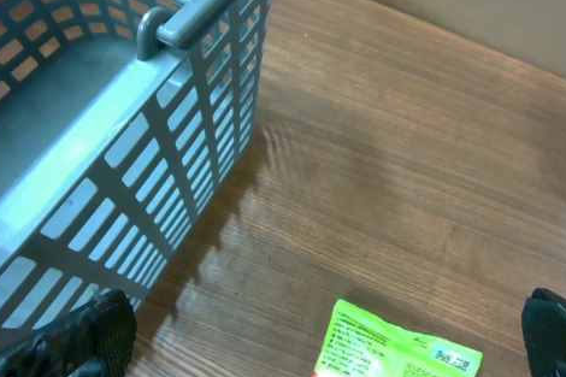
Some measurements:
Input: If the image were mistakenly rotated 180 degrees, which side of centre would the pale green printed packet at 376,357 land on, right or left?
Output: left
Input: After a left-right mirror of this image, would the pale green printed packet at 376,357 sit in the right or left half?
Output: left
